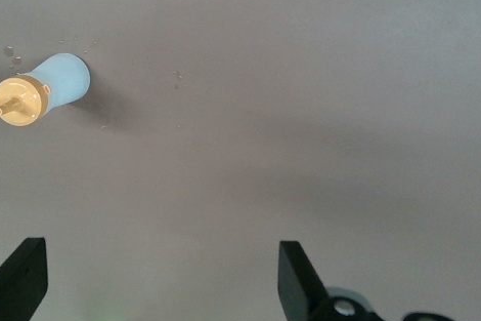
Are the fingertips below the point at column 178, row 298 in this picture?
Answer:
no
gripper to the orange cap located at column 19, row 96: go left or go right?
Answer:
left
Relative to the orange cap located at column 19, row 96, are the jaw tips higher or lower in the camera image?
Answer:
lower
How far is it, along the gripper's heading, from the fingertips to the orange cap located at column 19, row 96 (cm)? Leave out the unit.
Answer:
25.9
